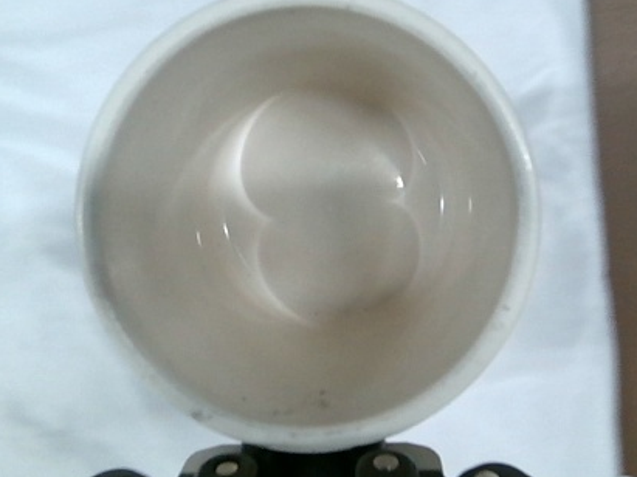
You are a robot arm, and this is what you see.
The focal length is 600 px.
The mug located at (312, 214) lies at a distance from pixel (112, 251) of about 8 cm.
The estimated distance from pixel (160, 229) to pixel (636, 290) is 26 cm.
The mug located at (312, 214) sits 19 cm from the camera.
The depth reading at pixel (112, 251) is 13 cm.
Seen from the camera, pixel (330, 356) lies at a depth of 17 cm.
